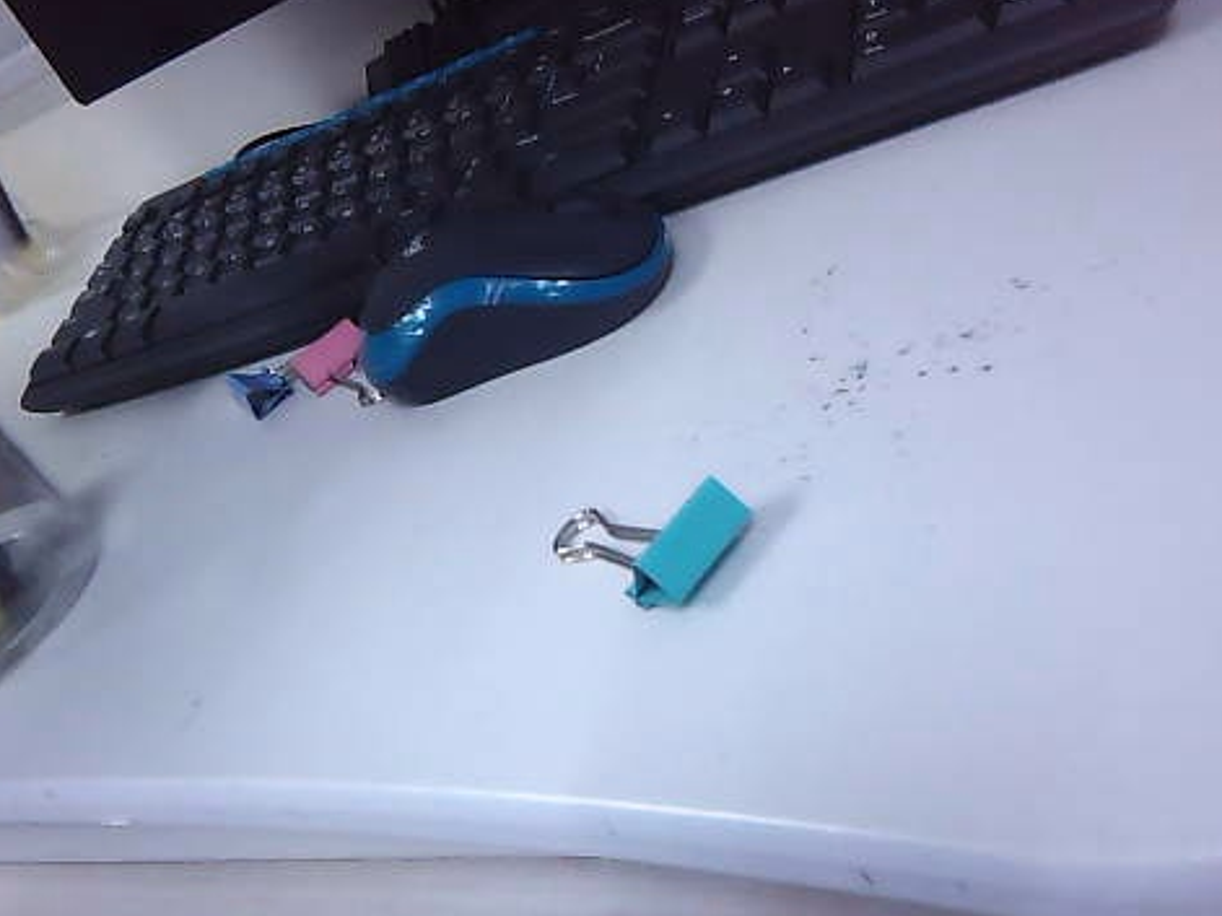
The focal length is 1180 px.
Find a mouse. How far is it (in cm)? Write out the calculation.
Position in the image: (507, 286)
Opposite edges: (365, 337), (661, 225)
Apparent size = sqrt((661 - 365)^2 + (337 - 225)^2) = 316 px
Physical size ≈ 9.1 cm
Depth = focal length * physical size / apparent size = 1180 * 9.1 / 316 = 34.0 cm
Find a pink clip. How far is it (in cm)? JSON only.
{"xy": [328, 359], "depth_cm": 40.3}
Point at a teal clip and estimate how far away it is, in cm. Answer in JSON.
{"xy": [668, 572], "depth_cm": 23.0}
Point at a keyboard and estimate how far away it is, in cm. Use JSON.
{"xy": [686, 79], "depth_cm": 37.8}
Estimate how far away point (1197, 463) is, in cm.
20.0
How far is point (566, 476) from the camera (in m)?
0.291
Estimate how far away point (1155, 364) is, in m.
0.222
